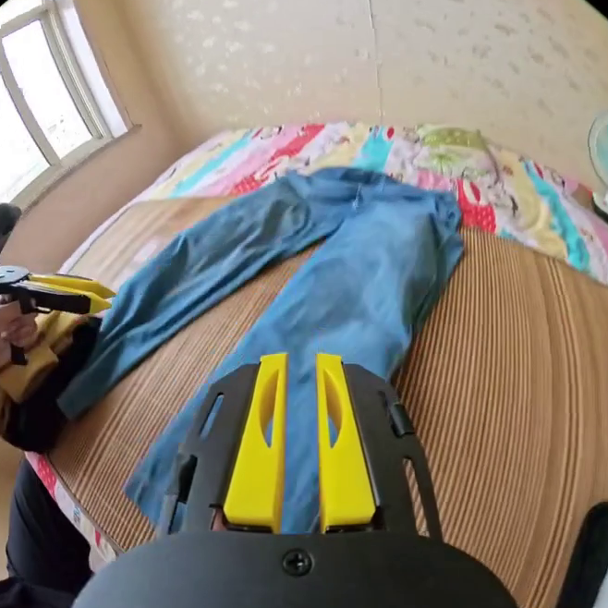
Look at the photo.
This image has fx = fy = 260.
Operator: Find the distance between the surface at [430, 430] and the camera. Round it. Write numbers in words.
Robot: twenty-six centimetres
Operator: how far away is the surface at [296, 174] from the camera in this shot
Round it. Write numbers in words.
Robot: seventy centimetres
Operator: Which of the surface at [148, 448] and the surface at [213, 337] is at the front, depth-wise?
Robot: the surface at [148, 448]
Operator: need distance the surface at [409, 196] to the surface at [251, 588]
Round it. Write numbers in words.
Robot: sixty-eight centimetres
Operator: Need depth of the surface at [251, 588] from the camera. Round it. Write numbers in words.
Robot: three centimetres
